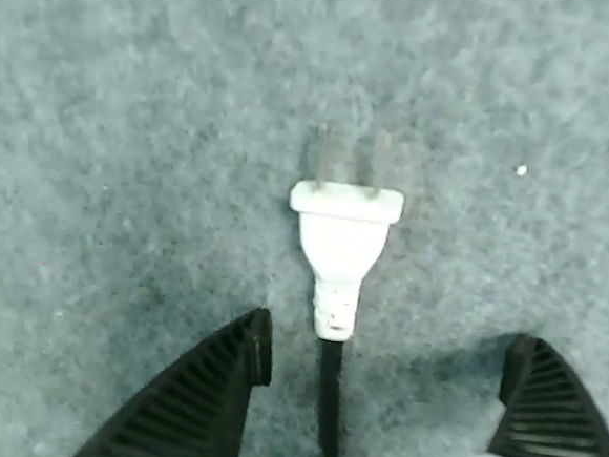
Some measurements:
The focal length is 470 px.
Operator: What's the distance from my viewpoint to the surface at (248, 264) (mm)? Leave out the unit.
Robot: 125
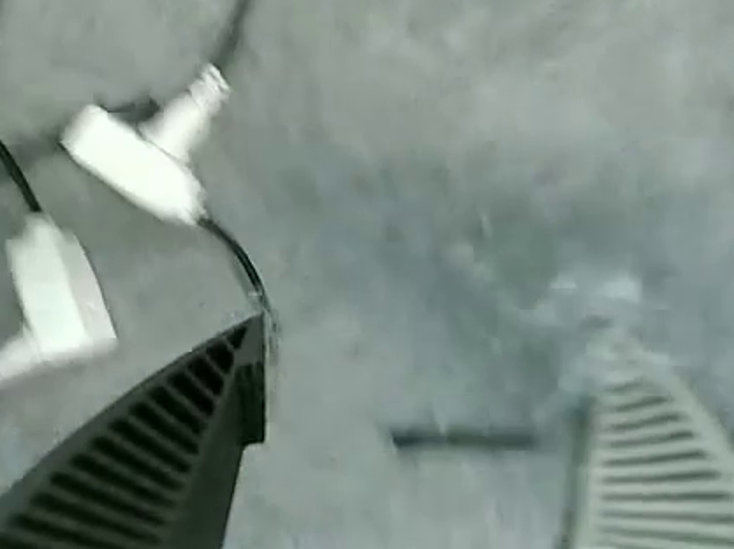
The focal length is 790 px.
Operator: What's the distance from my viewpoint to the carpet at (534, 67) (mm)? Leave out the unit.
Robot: 291
